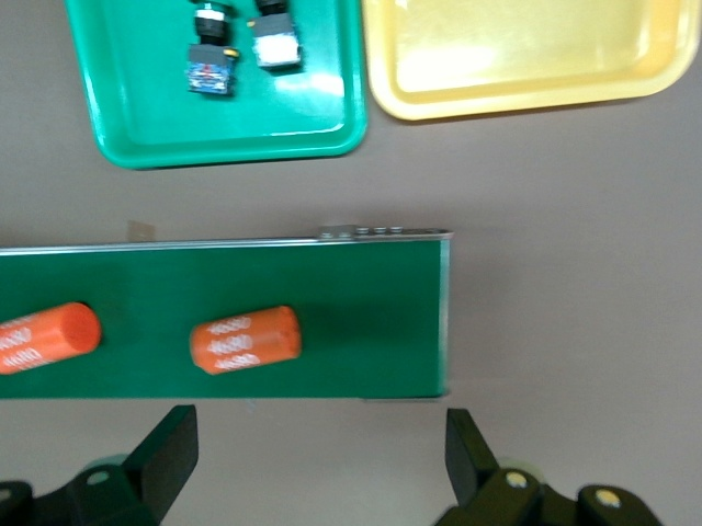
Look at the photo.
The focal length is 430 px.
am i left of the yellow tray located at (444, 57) yes
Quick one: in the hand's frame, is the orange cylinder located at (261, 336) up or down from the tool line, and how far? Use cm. down by 2.1 centimeters
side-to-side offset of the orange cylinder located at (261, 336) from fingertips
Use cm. left by 6.3 centimeters
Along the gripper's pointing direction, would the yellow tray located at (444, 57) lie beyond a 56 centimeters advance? no
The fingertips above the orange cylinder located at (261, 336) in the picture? no
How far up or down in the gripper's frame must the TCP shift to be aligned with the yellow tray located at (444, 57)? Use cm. up by 21.9 centimeters
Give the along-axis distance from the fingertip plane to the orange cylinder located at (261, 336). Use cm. 18.5 centimeters
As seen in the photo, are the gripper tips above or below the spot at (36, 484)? above
